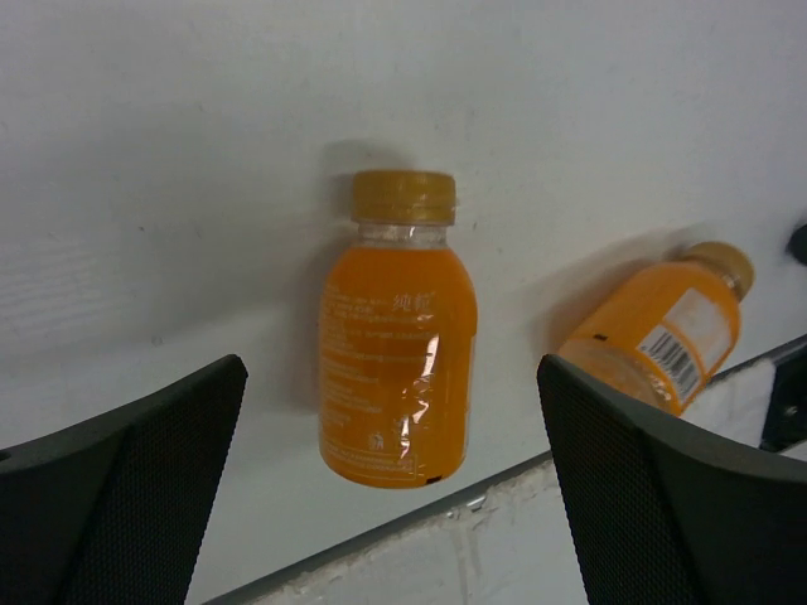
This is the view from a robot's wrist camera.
- For a 0.1 meters opening, is the bottle near x=399, y=301 narrow enough?
- yes
- Please, the length of the bottle near x=399, y=301? Roughly is fine.
- 0.11 meters
